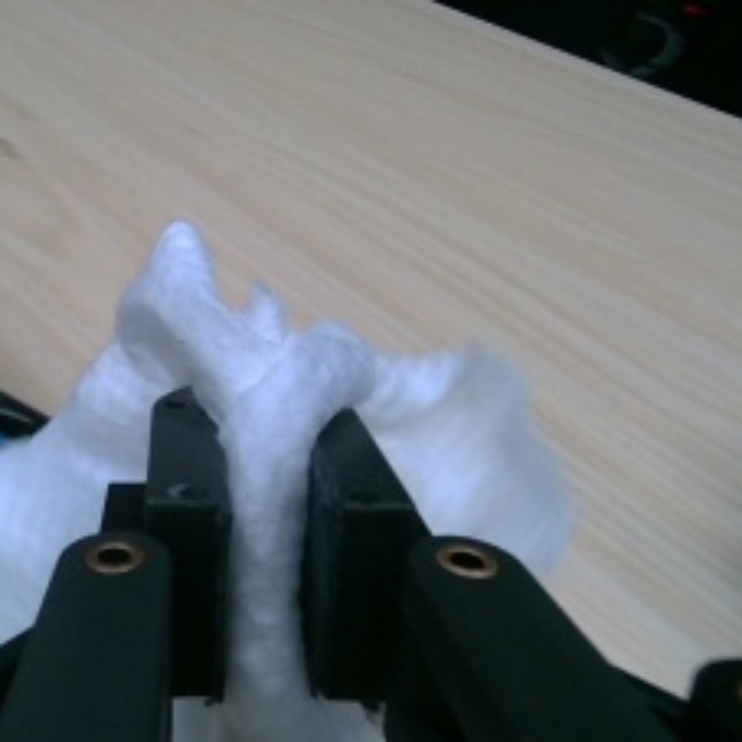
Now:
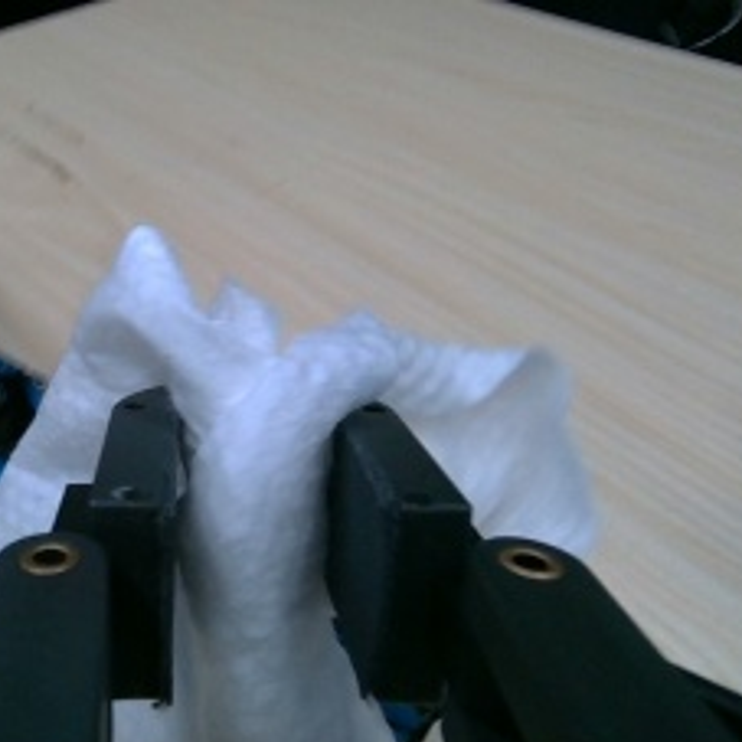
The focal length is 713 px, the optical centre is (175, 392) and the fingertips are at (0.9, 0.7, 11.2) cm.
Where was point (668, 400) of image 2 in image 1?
[608, 422]
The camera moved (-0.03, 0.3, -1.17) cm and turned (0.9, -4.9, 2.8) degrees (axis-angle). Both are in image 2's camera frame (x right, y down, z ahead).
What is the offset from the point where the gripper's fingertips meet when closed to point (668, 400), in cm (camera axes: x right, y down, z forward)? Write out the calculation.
In image 1: (608, 422)
Lens distortion: small, but the shift is too small to rely on once the turn is undone
Estimated depth ≈ 22.1 cm
Right of the camera = (x − centre x) × depth ÷ focal length = (668 − 175) × 22.1 ÷ 713 = 15.3 cm
Down from the camera = (y − centre y) × depth ÷ focal length = (400 − 392) × 22.1 ÷ 713 = 0.2 cm
Offset = (right, down, depth) − fingertips = (15.3, 0.2, 22.1) − (0.9, 0.7, 11.2) = (14.4, -0.5, 10.9) cm
Between the fingers? no
